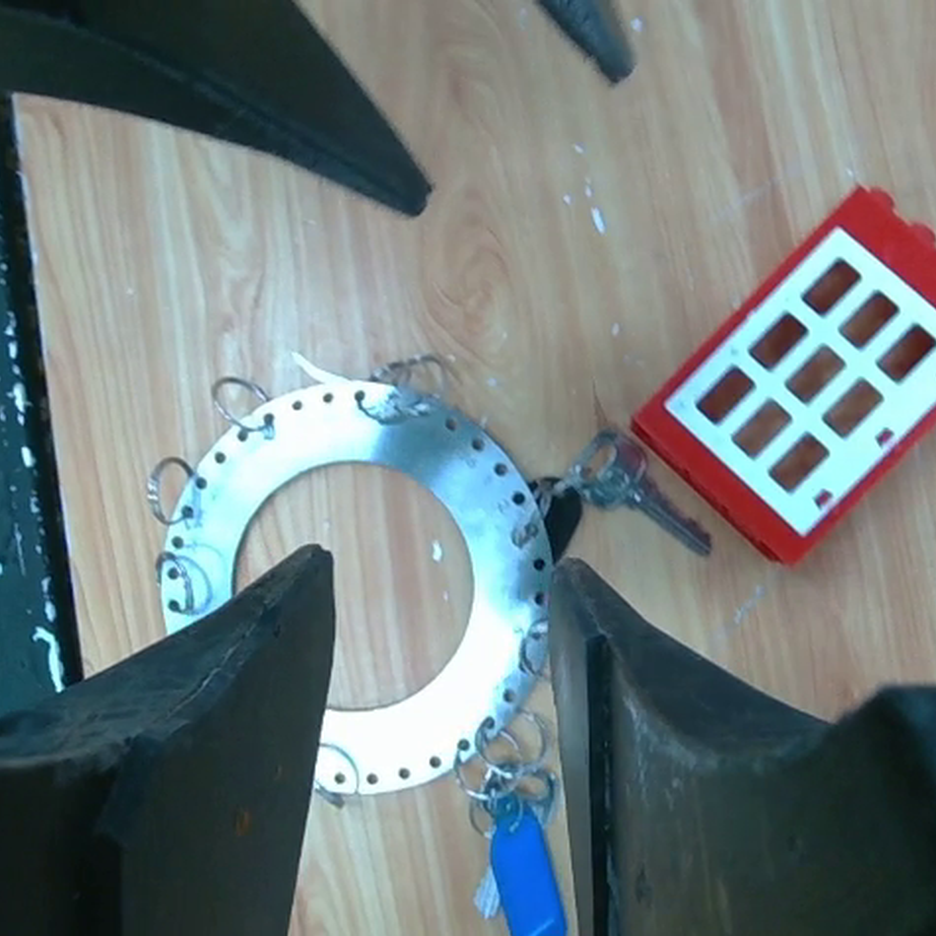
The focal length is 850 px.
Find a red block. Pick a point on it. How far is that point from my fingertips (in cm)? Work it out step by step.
Where the fingertips would meet: at (438, 571), depth ~ 14.9 cm
Red block: at (826, 375), depth ~ 24.3 cm
Ahead = object depth - fingertip depth = 24.3 - 14.9 = 9.4 cm
Right of the fingertips ~ 10.8 cm
Down from the fingertips ~ -4.5 cm
Total distance = sqrt(ahead**2 + right**2 + down**2) = sqrt(9.4**2 + 10.8**2 + (-4.5)**2) = 15.0 cm
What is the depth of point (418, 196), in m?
0.19
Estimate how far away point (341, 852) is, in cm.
28.9
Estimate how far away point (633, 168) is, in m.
0.29
